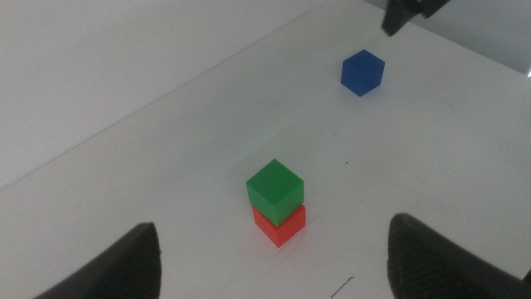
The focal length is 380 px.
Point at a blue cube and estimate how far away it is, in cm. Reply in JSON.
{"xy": [362, 73], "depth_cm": 65.6}
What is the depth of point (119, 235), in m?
0.549
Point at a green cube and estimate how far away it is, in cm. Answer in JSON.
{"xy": [275, 186], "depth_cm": 45.2}
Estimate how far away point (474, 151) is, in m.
0.585
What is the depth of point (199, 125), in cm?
68.7
